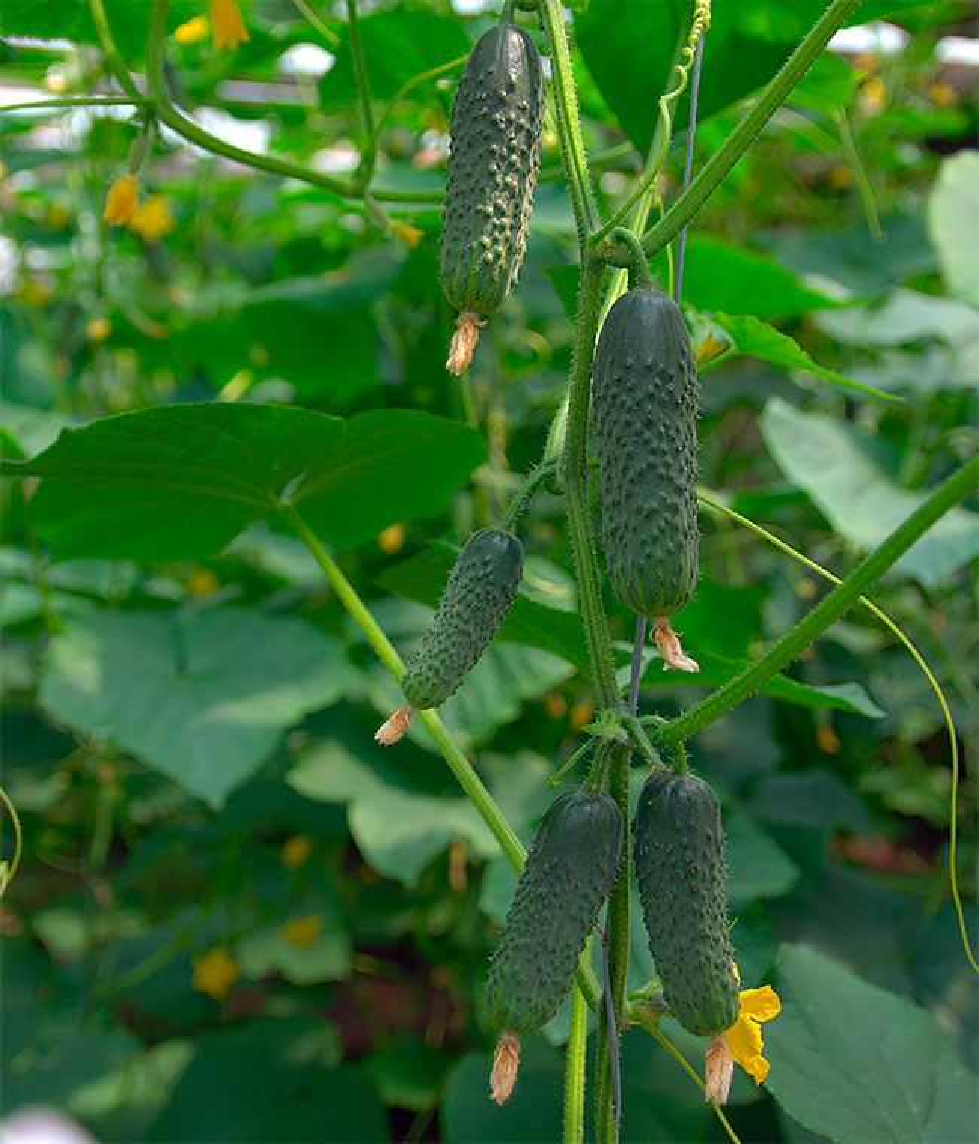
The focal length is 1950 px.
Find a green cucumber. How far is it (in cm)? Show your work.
Position in the image: (646, 450)
Edge pixels: (640, 288), (695, 667)
Apparent size = sqrt((695 - 640)^2 + (667 - 288)^2) = 383 px
Real size: about 10.2 cm
Distance from the camera = focal length * real size / apparent size = 1950 * 10.2 / 383 = 51.9 cm
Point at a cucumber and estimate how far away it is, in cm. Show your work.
Position in the image: (490, 178)
Edge pixels: (460, 371), (511, 24)
Apparent size = sqrt((511 - 460)^2 + (371 - 24)^2) = 351 px
Real size: about 9.8 cm
Distance from the camera = focal length * real size / apparent size = 1950 * 9.8 / 351 = 54.4 cm
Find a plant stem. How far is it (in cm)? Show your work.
Position in the image: (433, 721)
Edge pixels: (288, 505), (600, 997)
Apparent size = sqrt((600 - 288)^2 + (997 - 505)^2) = 583 px
Real size: about 19.5 cm
Distance from the camera = focal length * real size / apparent size = 1950 * 19.5 / 583 = 65.2 cm
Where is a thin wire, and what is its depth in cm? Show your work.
Position in the image: (640, 622)
Edge pixels: (618, 1134), (701, 42)
Apparent size = sqrt((701 - 618)^2 + (1134 - 42)^2) = 1095 px
Real size: about 34.0 cm
Distance from the camera = focal length * real size / apparent size = 1950 * 34.0 / 1095 = 60.5 cm
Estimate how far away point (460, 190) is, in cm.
54.5
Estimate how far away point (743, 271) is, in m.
0.877
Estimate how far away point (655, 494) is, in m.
0.518
